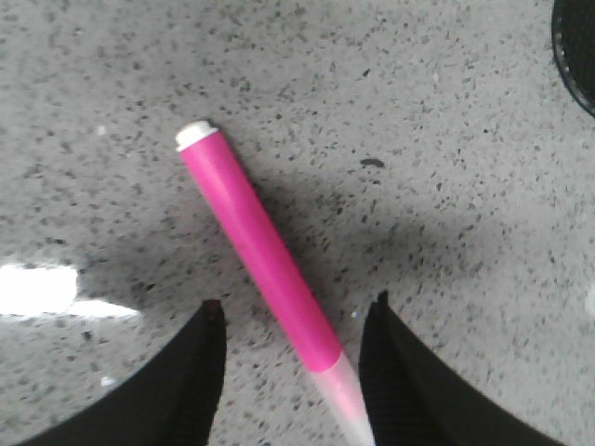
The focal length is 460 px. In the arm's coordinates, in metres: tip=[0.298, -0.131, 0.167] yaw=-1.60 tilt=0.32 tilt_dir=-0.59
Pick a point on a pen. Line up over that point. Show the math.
Pen: at (251, 242)
Spot straight below the gripper: (271, 287)
Error right in the image ≈ -0.007 m
Error up in the image ≈ 0.016 m
Image right, in the arm's axes = (cos(yaw), sin(yaw)) = (cos(-1.60), sin(-1.60)) = (-0.029, -1.000)
Image up, in the arm's axes = (-sin(yaw), cos(yaw)) = (1.000, -0.029)
Move = error right · image right + error up · image up = -0.007 · (-0.029, -1.000) + 0.016 · (1.000, -0.029) = (0.016, 0.007) m
New position = tip + move = (0.298, -0.131) + (0.016, 0.007) = (0.314, -0.124) m
Distance to move = √(0.016² + 0.007²) = 0.017 m
Lined up to begin with (within 0.02 m)? 0.017 < 0.02, so yes
